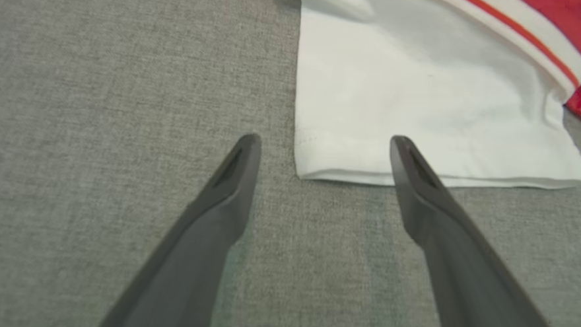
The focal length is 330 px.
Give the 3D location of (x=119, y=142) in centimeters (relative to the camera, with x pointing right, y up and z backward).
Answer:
(-5.9, 0.8, -11.6)

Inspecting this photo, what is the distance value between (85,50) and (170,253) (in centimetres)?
10.2

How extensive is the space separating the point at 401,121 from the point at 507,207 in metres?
0.06

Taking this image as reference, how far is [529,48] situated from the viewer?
12.8 cm

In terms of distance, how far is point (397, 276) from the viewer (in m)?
0.12

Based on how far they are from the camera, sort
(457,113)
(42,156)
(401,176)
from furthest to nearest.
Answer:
(457,113) > (42,156) > (401,176)

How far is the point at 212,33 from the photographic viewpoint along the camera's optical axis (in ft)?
0.45

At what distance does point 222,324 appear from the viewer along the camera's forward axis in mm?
104

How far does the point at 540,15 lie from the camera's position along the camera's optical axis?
124 mm

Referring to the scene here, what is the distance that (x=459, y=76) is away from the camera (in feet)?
0.47

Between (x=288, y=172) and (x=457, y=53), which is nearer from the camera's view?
(x=288, y=172)

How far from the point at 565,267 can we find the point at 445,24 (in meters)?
0.12

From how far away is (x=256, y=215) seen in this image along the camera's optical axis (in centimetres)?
11.5

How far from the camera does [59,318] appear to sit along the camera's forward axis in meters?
0.10

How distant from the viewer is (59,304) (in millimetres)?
100

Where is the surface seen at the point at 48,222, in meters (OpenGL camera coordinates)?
(-0.075, -0.018, -0.106)

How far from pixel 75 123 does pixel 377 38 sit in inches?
5.20

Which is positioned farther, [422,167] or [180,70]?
[180,70]

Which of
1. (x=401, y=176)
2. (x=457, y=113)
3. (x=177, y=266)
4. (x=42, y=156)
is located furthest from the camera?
(x=457, y=113)

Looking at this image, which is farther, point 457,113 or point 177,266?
point 457,113

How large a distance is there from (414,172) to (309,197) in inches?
1.75

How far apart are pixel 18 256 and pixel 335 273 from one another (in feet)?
0.32

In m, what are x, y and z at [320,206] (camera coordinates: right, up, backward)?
(0.011, -0.015, -0.119)
